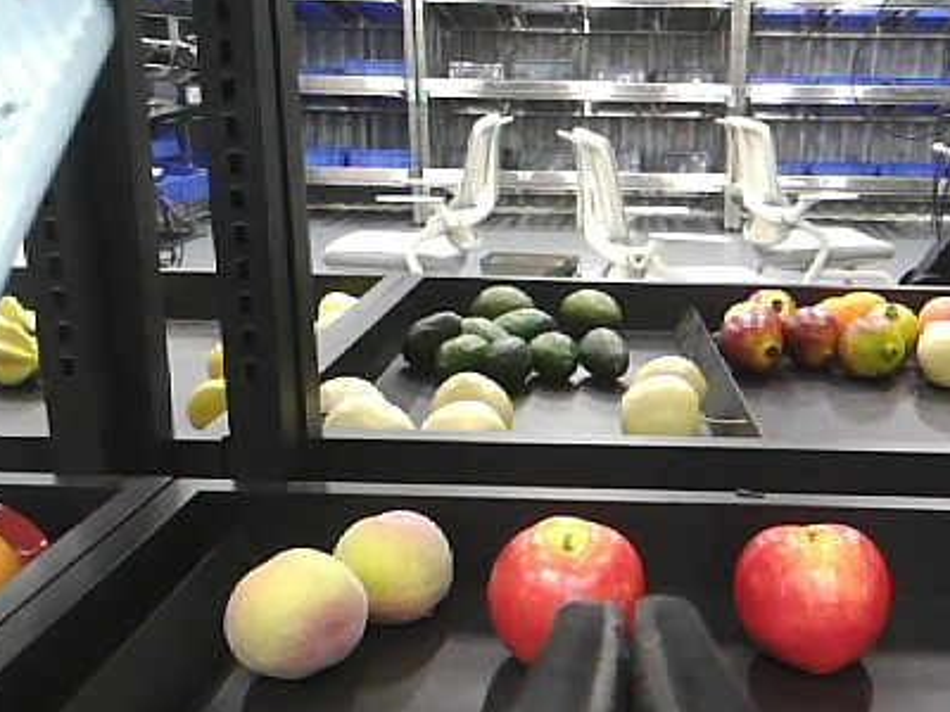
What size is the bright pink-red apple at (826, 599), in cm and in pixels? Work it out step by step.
Actual size ≈ 9.5 cm
Edges: (735, 599), (891, 599)
Apparent size = 891 - 735 = 156 px
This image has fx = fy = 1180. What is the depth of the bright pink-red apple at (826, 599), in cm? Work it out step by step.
Depth = focal length * actual size / apparent size = 1180 * 9.5 / 156 = 71.9 cm
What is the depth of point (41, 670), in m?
0.615
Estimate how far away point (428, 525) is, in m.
0.791
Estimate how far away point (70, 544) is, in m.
0.737
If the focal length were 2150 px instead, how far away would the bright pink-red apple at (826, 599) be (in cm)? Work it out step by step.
Depth = focal length * actual size / apparent size = 2150 * 9.5 / 156 = 130.9 cm
